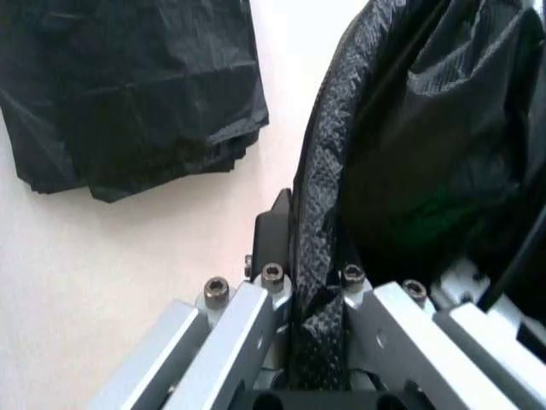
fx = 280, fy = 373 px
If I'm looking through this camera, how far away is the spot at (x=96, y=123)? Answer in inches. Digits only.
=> 13.9
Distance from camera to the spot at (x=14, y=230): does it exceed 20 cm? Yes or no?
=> yes
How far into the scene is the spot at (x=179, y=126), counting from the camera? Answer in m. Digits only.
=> 0.399
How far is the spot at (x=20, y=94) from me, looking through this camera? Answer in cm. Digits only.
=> 32.9
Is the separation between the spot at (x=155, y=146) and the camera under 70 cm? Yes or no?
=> yes
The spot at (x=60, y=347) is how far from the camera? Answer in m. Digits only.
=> 0.414
